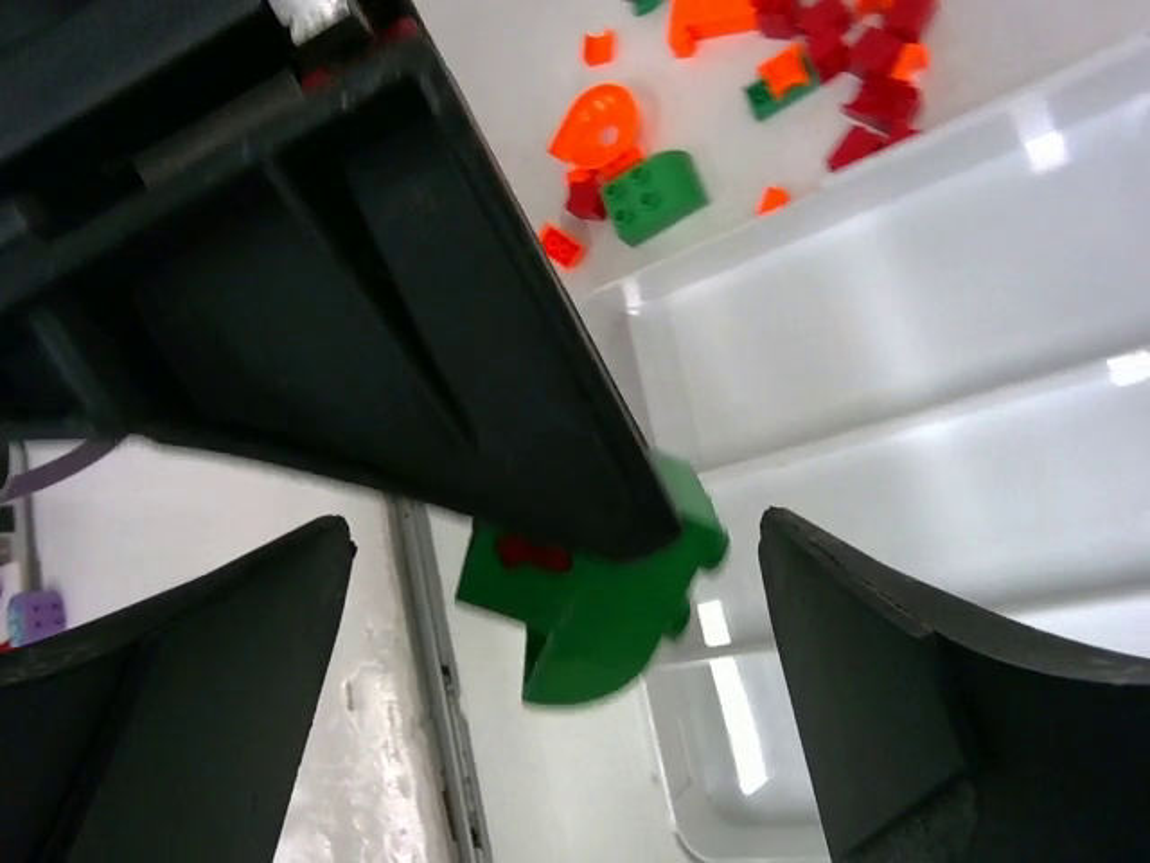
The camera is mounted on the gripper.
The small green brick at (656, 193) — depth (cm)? The camera is separated from the small green brick at (656, 193) by 36.2 cm.
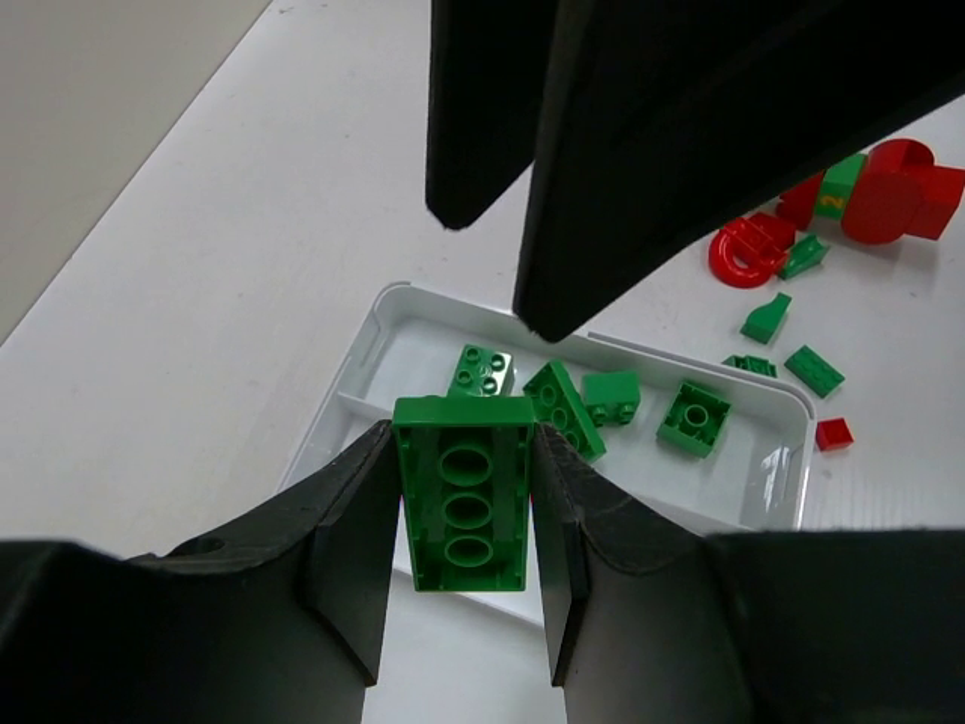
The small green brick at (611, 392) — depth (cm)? The camera is separated from the small green brick at (611, 392) by 33.9 cm.
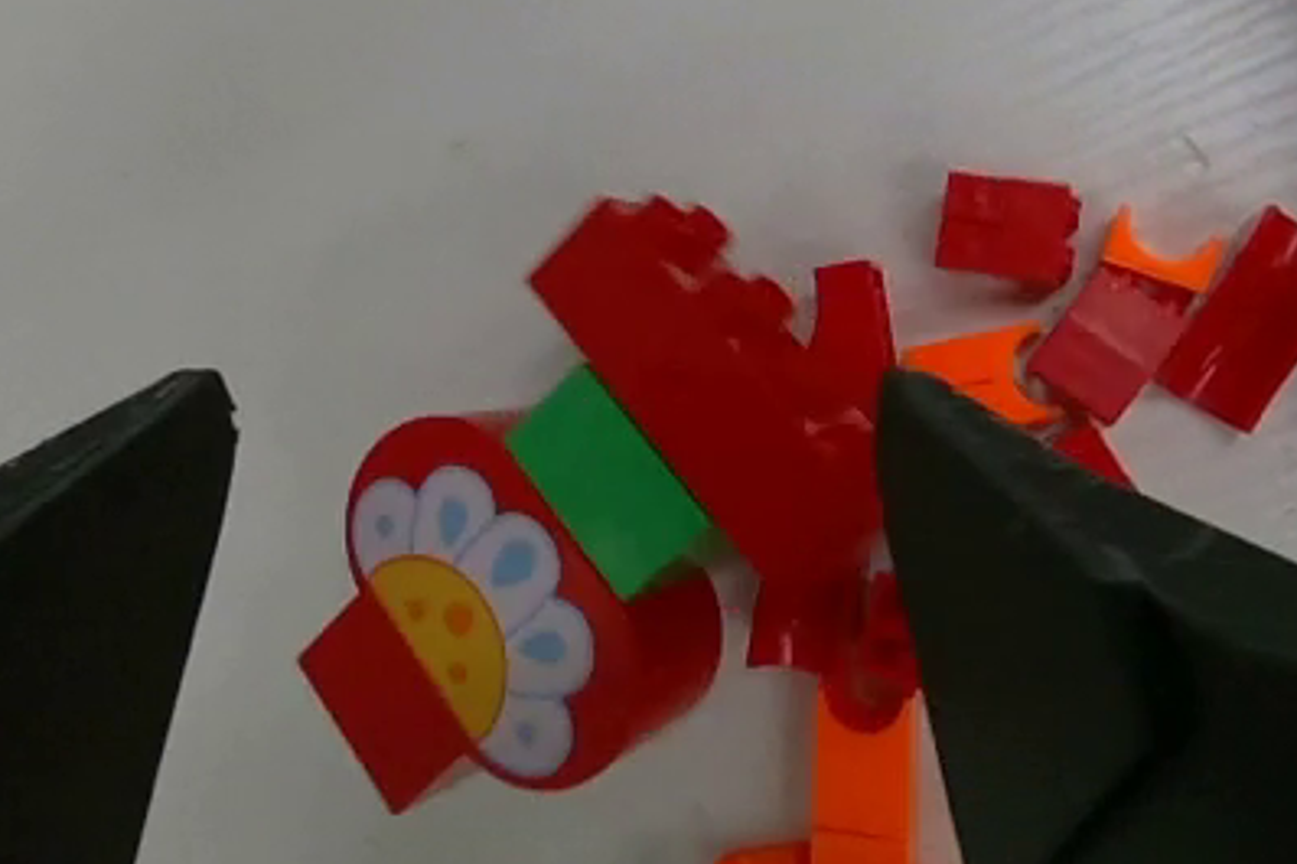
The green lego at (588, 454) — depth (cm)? The camera is separated from the green lego at (588, 454) by 19.2 cm.
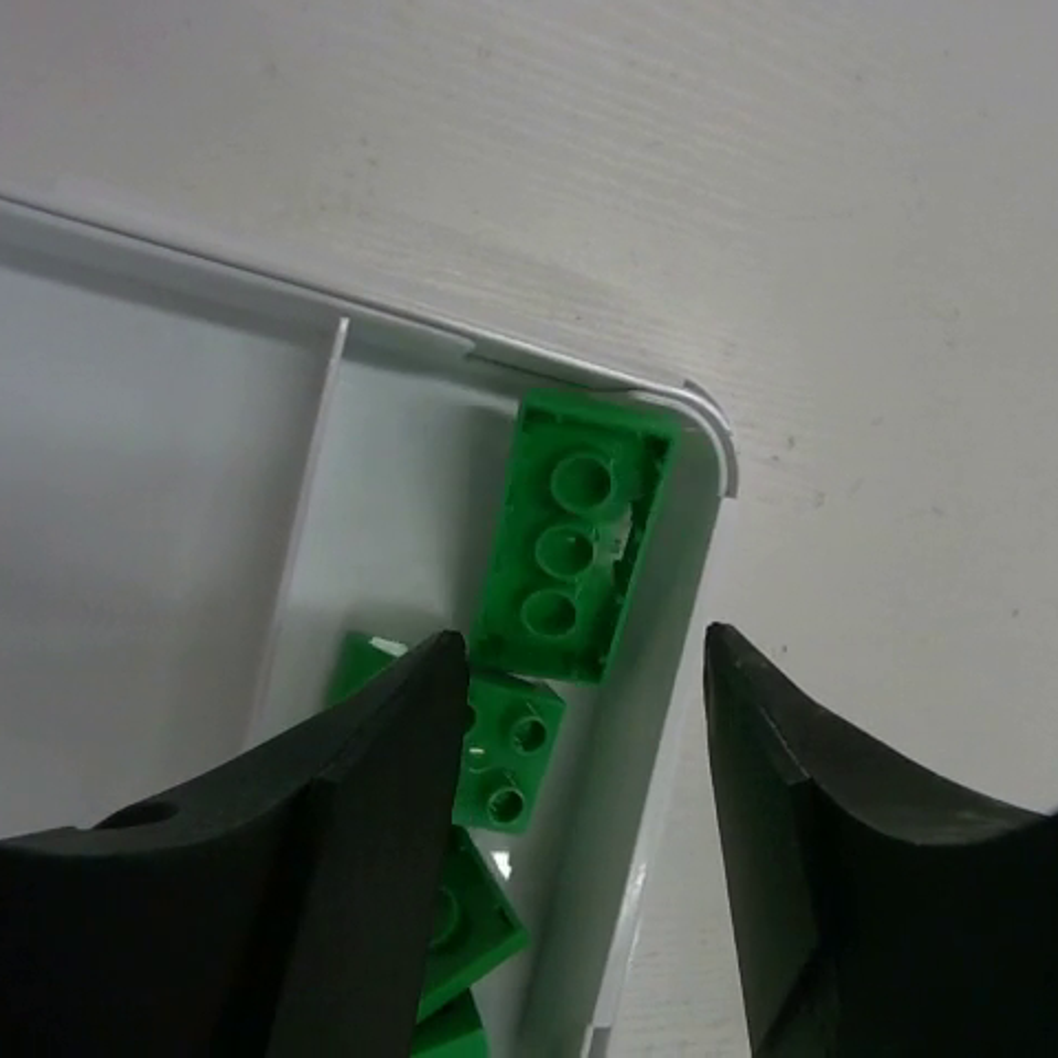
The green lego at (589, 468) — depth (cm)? The camera is separated from the green lego at (589, 468) by 19.0 cm.
